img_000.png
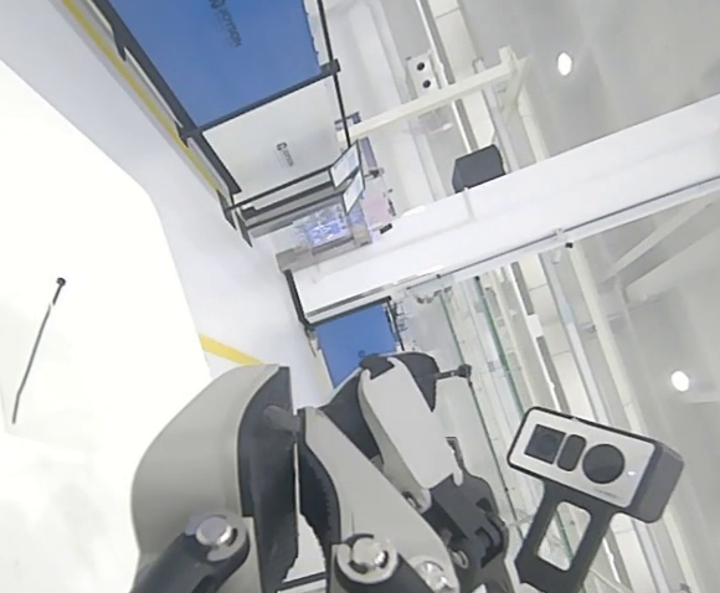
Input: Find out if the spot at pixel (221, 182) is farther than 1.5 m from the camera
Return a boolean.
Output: True
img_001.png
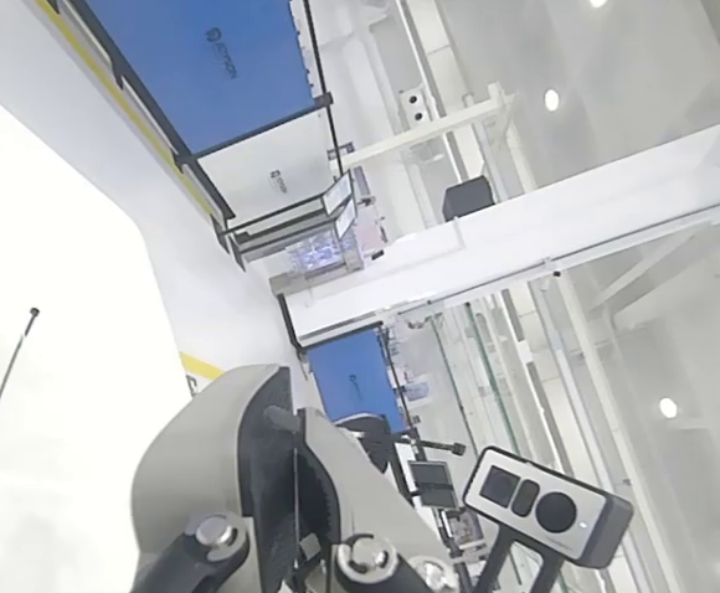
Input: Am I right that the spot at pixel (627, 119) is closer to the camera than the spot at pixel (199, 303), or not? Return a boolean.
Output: False
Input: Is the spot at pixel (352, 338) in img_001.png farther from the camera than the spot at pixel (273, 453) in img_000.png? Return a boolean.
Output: True
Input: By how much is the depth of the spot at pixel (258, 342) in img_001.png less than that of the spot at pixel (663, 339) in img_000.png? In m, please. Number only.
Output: 1.40
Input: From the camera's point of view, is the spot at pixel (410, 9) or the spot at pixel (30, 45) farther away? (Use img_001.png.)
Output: spot at pixel (410, 9)
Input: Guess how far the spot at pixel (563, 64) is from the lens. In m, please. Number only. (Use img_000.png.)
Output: 4.28
